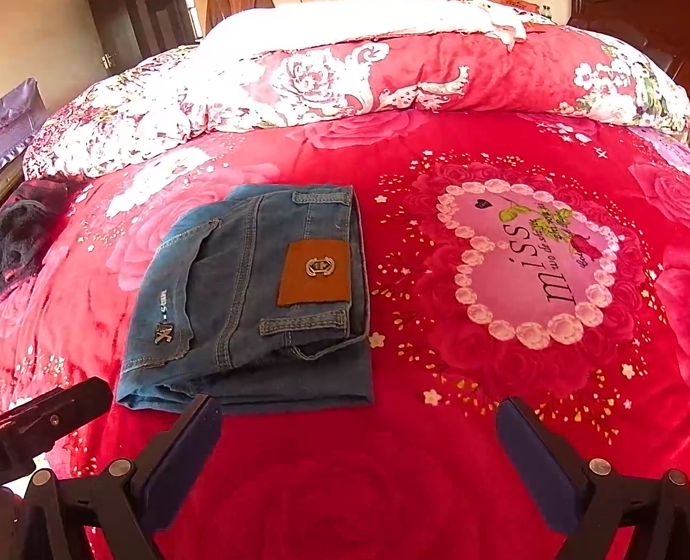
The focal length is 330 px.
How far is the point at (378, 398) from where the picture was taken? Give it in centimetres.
21.3 centimetres
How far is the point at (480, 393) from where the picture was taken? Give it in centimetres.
20.4 centimetres
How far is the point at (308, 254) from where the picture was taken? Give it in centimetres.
27.4 centimetres
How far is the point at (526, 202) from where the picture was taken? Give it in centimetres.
33.2 centimetres
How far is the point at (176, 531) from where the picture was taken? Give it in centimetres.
15.5 centimetres
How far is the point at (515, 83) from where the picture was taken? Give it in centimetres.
44.4 centimetres
